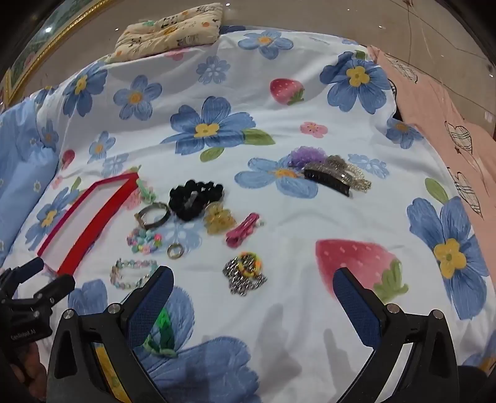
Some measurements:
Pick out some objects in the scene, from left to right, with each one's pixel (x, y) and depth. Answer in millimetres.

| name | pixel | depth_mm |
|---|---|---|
| beaded bracelet | [115, 274] | 190 |
| beaded bracelet | [147, 242] | 243 |
| black scrunchie | [207, 193] | 279 |
| yellow hair claw clip | [217, 219] | 245 |
| pink hair clip | [235, 237] | 226 |
| silver metal chain | [239, 284] | 185 |
| yellow beaded ring | [249, 265] | 199 |
| purple scrunchie | [299, 157] | 346 |

